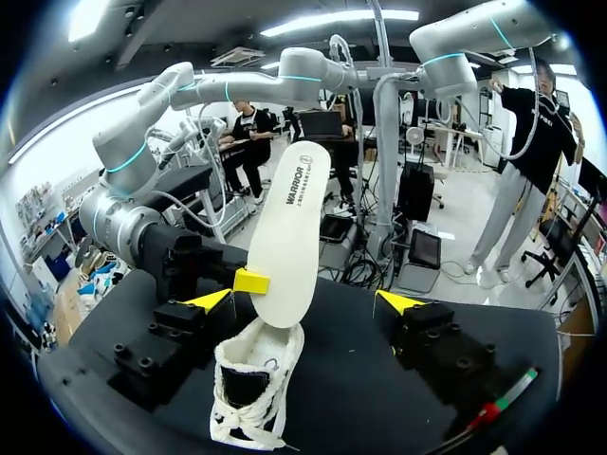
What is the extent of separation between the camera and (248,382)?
0.484 ft

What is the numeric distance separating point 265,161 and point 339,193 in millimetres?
1013

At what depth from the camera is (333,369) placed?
238mm

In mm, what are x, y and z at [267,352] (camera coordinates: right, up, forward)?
(-58, -201, 261)

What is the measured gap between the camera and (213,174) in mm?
1850

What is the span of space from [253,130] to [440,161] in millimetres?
3560

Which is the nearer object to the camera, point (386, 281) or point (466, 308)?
point (466, 308)

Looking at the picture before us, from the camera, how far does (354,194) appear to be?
7.088 ft

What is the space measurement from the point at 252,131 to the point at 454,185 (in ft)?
9.752

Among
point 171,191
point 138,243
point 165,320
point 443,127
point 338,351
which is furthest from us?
point 443,127

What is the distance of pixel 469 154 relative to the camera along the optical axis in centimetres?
332.7

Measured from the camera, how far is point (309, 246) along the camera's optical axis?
0.231 meters

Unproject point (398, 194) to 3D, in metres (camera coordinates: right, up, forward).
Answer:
(0.678, 0.205, 1.338)

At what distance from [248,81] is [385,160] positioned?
68.3cm

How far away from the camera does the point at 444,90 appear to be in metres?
0.298

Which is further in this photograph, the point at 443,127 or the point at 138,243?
the point at 443,127

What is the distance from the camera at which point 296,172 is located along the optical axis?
25.5 centimetres

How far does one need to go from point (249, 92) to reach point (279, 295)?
20.62 inches

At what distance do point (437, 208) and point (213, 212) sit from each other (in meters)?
2.306

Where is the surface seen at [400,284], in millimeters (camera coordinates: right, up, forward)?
(554, -361, 1034)

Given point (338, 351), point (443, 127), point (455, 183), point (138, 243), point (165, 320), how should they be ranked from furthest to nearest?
point (443, 127), point (455, 183), point (338, 351), point (138, 243), point (165, 320)

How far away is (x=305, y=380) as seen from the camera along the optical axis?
22.6 centimetres

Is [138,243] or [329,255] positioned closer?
[138,243]
